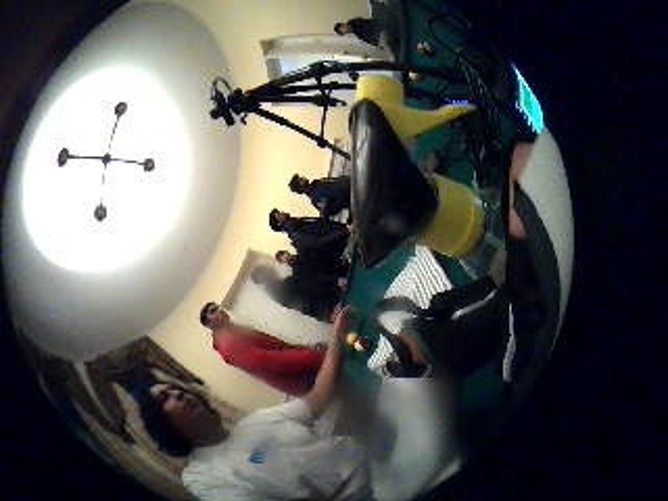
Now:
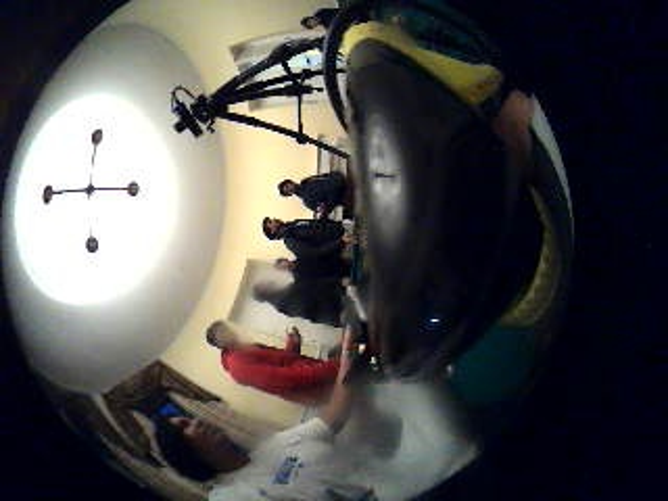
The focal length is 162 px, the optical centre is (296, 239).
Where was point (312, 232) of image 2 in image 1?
[317, 230]
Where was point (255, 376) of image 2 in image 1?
[243, 359]
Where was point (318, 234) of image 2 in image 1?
[322, 232]
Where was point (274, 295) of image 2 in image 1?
[272, 284]
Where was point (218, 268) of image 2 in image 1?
[219, 254]
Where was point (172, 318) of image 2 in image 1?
[167, 296]
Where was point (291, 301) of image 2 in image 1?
[287, 292]
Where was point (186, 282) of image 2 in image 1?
[187, 263]
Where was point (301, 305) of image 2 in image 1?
[297, 297]
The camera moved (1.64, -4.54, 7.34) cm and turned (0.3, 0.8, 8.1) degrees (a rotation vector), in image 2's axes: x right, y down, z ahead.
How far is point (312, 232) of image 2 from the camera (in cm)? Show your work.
Match in image 1: (317, 230)
Lens distortion: small
Corrected for the turn = (317, 230) rotated by (-0.3, -0.8, -8.1) degrees = (313, 228)
Parallax in y = 228 − 232 = -4 px, too small to triangulate
Estimated depth ≈ 159.8 cm
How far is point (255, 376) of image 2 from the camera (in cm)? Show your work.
Match in image 1: (243, 359)
Lens distortion: too large to triangulate
Estimated depth ≈ 68.6 cm
